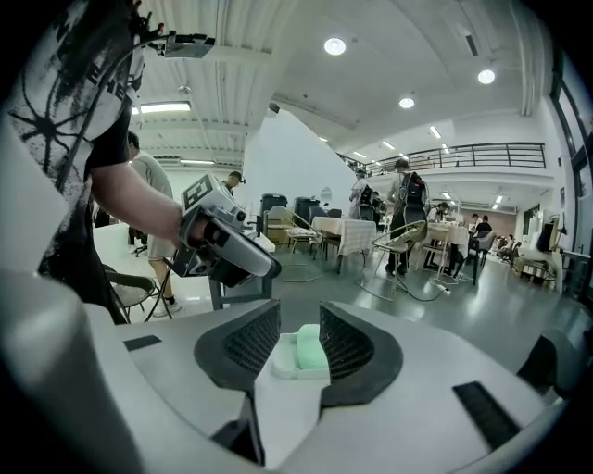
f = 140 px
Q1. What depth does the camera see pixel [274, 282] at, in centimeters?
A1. The depth is 138.5 cm.

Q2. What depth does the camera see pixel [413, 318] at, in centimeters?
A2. The depth is 80.1 cm.

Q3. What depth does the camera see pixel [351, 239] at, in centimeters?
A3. The depth is 153.1 cm.

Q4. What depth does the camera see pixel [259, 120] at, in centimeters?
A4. The depth is 210.4 cm.

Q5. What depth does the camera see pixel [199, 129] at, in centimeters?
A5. The depth is 227.9 cm.

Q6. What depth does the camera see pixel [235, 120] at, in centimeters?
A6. The depth is 237.6 cm.

